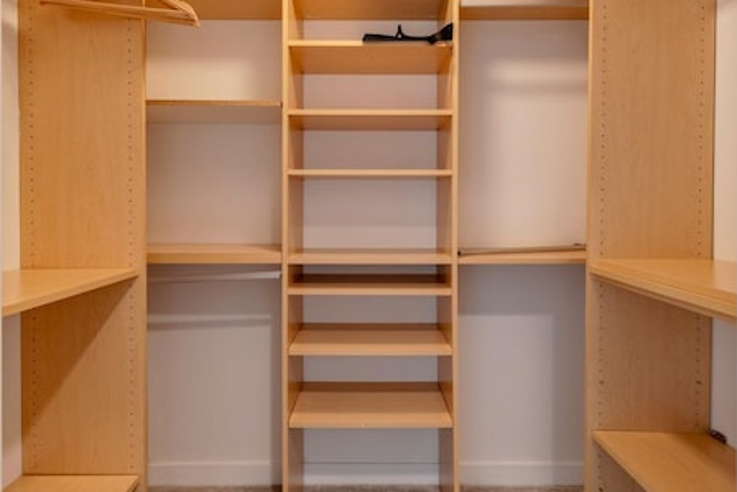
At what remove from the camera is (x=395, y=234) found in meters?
2.35

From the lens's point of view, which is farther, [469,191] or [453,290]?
[469,191]

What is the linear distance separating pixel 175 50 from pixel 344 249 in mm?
1122

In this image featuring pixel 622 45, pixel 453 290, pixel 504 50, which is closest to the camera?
pixel 622 45

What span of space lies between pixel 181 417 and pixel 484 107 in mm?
1870

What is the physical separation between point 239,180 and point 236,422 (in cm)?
104

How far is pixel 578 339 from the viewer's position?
236 cm

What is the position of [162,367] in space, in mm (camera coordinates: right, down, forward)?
(-885, 518, 2406)

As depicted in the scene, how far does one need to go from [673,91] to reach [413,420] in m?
1.36

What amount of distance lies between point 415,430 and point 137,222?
1467mm

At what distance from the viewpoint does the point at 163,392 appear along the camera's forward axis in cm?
241

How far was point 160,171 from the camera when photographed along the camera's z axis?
234 cm

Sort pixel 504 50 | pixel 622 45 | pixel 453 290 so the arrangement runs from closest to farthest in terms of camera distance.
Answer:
pixel 622 45
pixel 453 290
pixel 504 50

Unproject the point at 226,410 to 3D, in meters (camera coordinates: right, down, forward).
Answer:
(-0.61, 0.70, 2.41)

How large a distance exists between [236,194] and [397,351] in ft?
3.24

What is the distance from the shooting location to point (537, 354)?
2.37 meters

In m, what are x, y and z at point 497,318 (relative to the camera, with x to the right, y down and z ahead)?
(0.57, 0.31, 2.38)

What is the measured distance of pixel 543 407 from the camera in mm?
2387

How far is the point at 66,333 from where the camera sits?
5.35 ft

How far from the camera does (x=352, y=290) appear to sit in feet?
6.39

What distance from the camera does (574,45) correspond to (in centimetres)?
227

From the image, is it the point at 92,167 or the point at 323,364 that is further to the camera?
the point at 323,364
